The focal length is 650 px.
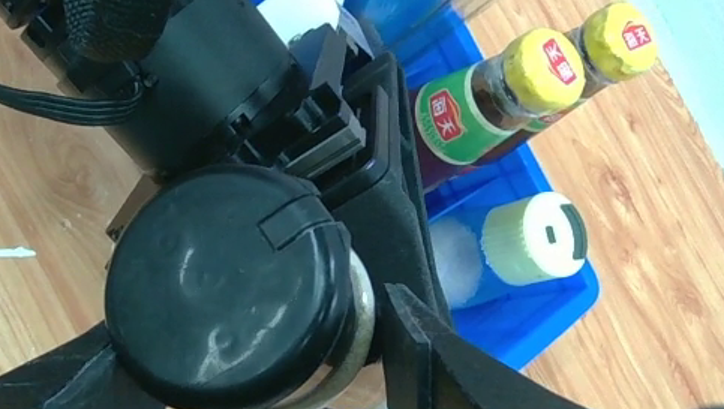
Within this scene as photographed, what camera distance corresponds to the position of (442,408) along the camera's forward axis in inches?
3.32

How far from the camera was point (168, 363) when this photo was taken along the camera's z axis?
0.097 m

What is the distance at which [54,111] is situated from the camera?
14.7cm

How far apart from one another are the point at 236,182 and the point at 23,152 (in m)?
0.270

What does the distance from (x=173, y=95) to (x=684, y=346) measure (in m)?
0.535

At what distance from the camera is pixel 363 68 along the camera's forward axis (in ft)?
0.684

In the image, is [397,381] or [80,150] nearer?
[397,381]

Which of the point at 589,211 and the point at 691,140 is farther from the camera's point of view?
the point at 691,140

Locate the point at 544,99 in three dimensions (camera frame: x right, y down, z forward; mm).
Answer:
(68, -39, 249)

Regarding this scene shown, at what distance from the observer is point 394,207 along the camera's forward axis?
5.86 inches

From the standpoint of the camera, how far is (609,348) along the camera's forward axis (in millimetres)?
517

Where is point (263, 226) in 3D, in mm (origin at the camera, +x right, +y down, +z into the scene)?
(-16, 4, 104)

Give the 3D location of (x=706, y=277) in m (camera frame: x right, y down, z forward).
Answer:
(0.307, 0.066, 0.603)

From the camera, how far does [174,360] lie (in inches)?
3.81

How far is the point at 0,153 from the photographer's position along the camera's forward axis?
320 millimetres

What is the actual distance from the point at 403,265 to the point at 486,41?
1.352ft

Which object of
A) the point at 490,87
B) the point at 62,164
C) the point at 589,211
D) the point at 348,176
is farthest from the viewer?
the point at 589,211

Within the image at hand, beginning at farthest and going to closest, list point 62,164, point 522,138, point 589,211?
1. point 589,211
2. point 62,164
3. point 522,138

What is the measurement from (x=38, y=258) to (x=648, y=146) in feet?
1.703

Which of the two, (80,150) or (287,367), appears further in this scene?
(80,150)

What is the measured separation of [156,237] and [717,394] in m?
0.594

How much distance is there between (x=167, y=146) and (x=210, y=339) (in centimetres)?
8.1

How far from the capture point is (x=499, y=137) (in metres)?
0.279
